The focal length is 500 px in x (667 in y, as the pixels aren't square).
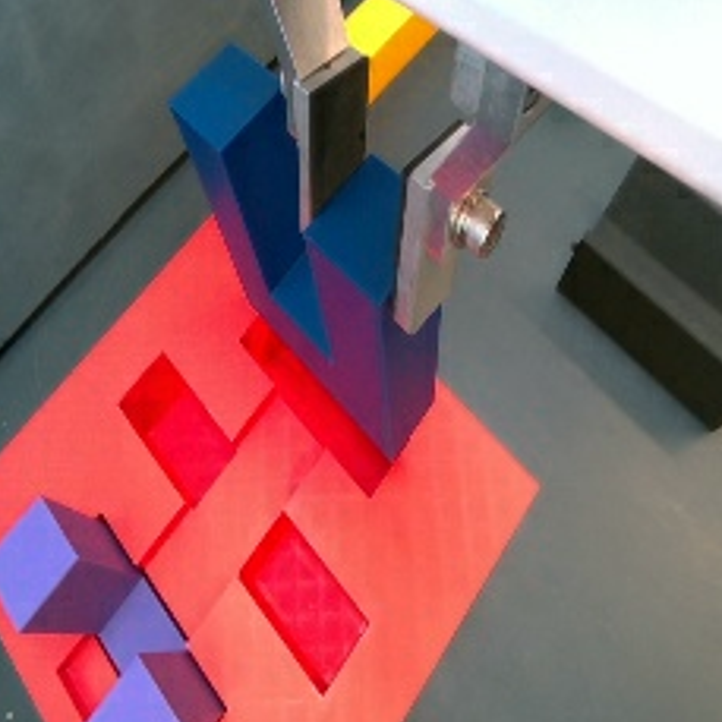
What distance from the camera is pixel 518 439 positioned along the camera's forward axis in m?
0.325

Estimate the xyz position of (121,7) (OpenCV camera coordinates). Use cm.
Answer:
(-17.5, -19.4, 34.8)

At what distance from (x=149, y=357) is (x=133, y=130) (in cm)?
16.1

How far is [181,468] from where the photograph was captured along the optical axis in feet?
1.006

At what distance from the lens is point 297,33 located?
0.130 meters

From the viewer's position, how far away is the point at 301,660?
0.869ft

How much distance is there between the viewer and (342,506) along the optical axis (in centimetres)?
26.0

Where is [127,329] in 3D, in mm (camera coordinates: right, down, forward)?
(-141, -14, 291)

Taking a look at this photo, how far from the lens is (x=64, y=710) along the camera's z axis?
23.2 cm

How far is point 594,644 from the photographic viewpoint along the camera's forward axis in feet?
0.946

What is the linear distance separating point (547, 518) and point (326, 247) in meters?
0.224

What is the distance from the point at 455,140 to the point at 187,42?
0.334m

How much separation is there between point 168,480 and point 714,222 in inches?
14.35

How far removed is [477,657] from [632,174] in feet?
0.871

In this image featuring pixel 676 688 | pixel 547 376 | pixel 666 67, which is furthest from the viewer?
pixel 547 376

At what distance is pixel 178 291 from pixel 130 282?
9.0 cm

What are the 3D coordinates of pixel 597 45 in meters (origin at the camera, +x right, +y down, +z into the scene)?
(0.031, -0.031, 0.064)

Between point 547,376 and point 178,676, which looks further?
point 547,376

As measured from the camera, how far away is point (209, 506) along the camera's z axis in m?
0.270

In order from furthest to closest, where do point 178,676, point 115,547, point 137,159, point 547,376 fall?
point 137,159
point 547,376
point 115,547
point 178,676

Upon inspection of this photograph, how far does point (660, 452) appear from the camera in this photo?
0.321 meters

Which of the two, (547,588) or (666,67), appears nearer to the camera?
(666,67)

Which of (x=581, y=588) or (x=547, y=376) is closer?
(x=581, y=588)
